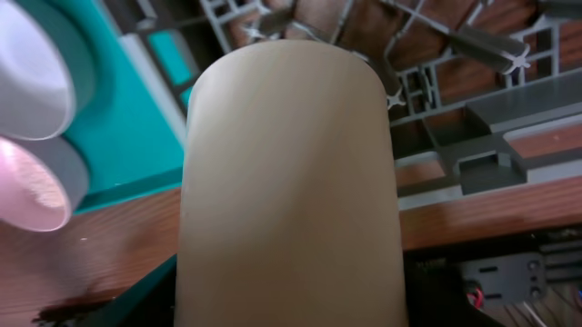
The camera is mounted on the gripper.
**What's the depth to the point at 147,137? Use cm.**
Roughly 29.3cm

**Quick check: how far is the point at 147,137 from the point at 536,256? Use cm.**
Roughly 38.0cm

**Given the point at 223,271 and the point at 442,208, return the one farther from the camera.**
The point at 442,208

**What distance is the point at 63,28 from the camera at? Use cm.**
Roughly 22.3cm

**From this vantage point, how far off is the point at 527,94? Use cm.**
Roughly 19.1cm

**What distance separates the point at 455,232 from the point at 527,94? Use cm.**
Roughly 14.8cm

